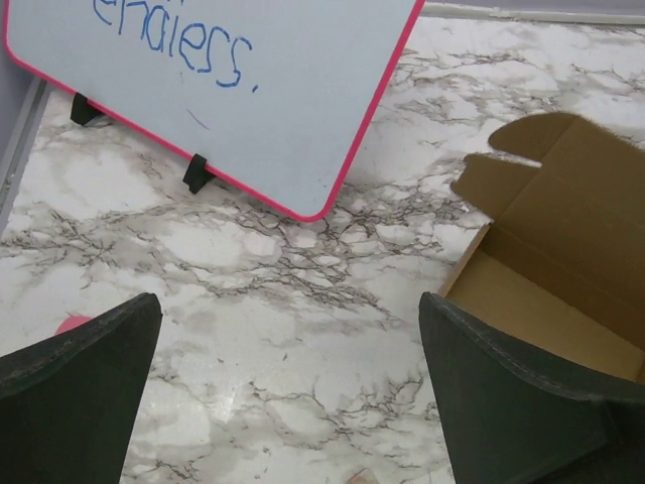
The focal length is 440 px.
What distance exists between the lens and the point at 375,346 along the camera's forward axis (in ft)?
1.27

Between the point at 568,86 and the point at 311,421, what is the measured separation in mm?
511

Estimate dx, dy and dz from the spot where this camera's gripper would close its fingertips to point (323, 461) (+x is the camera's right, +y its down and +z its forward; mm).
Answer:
(12, 153, 193)

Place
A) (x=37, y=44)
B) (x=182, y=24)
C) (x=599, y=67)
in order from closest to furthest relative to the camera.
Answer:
(x=182, y=24), (x=37, y=44), (x=599, y=67)

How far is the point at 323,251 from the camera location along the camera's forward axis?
42.5cm

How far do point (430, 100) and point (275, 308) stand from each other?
12.41 inches

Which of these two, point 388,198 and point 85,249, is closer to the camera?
point 85,249

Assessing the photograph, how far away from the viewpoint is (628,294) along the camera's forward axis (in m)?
0.34

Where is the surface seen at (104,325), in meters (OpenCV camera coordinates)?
(-0.055, 0.021, 0.108)

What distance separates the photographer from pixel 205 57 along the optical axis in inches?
15.50

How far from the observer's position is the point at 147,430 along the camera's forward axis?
34.1cm

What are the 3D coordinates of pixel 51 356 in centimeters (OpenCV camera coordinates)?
(-5.6, 2.4, 8.8)

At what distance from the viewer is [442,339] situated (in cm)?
12.5

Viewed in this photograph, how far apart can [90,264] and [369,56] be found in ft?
1.01

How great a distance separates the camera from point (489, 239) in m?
0.40

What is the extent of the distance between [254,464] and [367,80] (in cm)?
31.6

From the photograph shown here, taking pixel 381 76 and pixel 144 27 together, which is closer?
pixel 381 76

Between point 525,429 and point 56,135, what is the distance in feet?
1.71

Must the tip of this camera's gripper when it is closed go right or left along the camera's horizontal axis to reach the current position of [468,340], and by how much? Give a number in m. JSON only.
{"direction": "right", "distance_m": 0.047}

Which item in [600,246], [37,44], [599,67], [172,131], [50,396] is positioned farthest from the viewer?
[599,67]

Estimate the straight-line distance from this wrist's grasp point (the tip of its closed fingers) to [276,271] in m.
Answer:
0.26

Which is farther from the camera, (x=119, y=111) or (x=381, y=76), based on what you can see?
(x=119, y=111)

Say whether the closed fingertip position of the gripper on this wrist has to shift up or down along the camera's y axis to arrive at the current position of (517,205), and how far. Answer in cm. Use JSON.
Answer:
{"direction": "up", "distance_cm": 4.8}

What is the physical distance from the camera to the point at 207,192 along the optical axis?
44.3cm

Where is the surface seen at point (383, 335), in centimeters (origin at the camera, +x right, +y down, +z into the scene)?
(5.4, 8.3, 39.2)

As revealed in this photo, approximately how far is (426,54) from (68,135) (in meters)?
0.44

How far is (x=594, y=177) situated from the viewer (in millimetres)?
270
